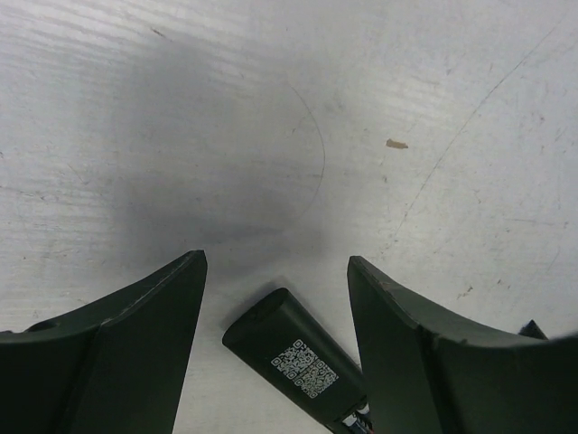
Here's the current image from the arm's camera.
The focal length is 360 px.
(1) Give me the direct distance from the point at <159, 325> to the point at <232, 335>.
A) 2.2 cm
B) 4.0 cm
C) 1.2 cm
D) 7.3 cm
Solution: D
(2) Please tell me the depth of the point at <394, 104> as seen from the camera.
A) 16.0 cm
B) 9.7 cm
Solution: A
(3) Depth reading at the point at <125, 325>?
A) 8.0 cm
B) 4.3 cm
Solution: A
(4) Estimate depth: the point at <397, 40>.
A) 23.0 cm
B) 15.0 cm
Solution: B
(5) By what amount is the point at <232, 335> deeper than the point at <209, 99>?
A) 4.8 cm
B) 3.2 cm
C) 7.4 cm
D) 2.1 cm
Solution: B
